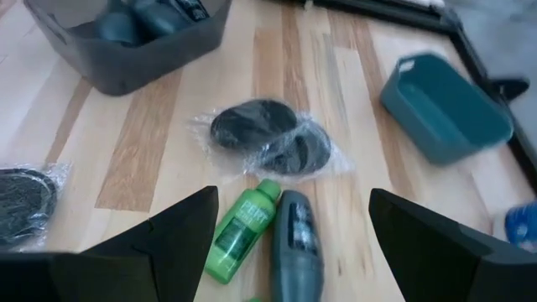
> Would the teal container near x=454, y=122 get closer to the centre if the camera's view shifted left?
no
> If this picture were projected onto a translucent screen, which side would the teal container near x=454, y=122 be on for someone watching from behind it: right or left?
left
